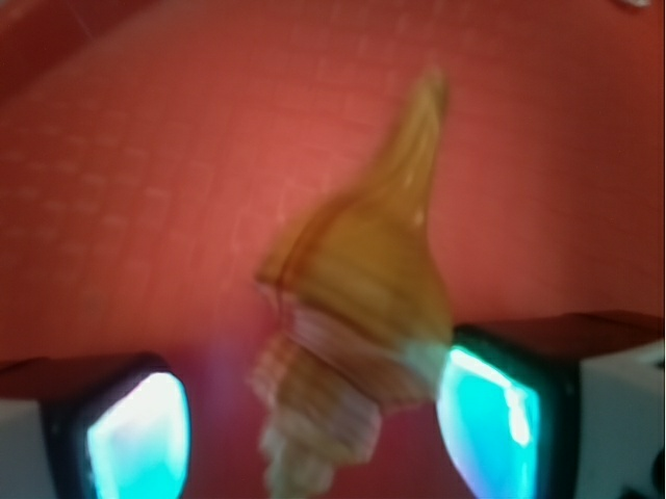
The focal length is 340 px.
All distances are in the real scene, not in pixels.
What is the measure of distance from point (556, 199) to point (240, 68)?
0.095m

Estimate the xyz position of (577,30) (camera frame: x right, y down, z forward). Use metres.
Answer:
(0.076, -0.065, 0.089)

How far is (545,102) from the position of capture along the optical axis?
0.090 meters

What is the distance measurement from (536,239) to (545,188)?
0.047ft

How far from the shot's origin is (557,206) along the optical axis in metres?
0.089

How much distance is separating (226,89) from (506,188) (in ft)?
0.268

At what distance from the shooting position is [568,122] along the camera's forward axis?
0.090 m

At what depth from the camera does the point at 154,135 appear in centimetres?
9.5

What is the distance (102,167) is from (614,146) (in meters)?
0.144

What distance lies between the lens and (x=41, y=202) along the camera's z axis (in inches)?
3.62

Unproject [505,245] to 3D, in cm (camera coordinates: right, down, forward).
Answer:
(4.9, -0.2, 8.7)

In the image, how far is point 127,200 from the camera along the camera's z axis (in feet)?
0.308

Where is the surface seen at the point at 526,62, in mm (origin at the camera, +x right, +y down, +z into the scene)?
(59, -54, 91)

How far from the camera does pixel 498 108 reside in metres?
0.091

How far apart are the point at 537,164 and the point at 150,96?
0.359 ft

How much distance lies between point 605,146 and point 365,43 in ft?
0.240

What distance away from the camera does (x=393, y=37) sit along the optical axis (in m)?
0.095

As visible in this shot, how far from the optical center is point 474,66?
0.093 metres
